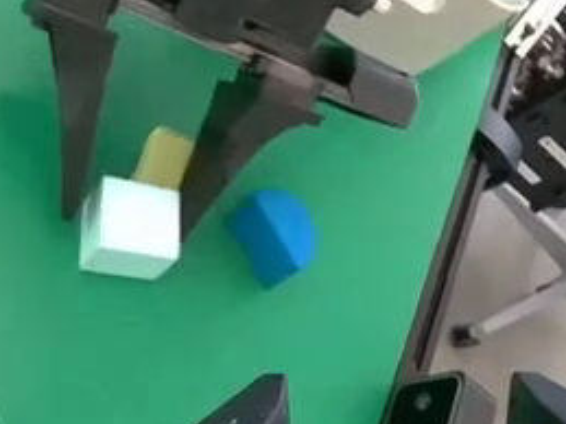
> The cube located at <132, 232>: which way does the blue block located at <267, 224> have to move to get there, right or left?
left
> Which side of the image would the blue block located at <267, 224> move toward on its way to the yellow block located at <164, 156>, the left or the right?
left
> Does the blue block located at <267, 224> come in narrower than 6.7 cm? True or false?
true
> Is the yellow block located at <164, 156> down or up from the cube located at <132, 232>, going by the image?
up
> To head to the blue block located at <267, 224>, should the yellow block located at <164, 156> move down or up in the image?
down
